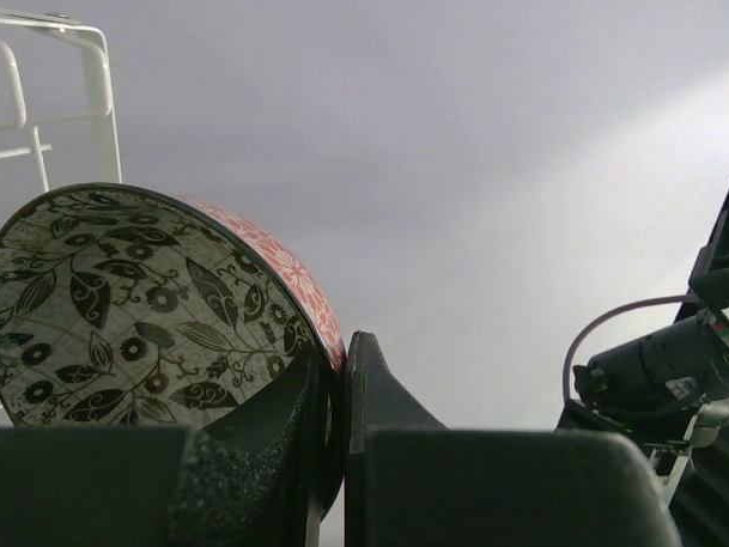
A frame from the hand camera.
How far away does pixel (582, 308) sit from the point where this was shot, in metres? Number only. 0.637
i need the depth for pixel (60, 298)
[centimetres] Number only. 15.9
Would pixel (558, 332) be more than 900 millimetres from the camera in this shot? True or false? false
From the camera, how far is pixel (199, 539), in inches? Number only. 1.3
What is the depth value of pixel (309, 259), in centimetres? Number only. 48.0
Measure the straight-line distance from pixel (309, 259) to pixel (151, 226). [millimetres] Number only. 331
